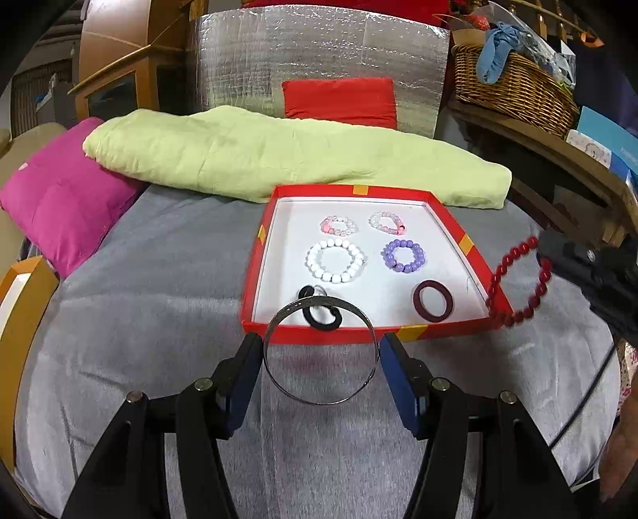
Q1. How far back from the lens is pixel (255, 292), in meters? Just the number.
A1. 0.231

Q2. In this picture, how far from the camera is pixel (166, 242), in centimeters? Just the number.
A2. 30.0

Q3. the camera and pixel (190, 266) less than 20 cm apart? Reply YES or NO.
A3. NO

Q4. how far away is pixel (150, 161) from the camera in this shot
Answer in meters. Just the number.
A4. 0.302

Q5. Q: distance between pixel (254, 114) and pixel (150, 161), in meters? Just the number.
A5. 0.373

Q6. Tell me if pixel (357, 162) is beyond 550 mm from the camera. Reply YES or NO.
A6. NO

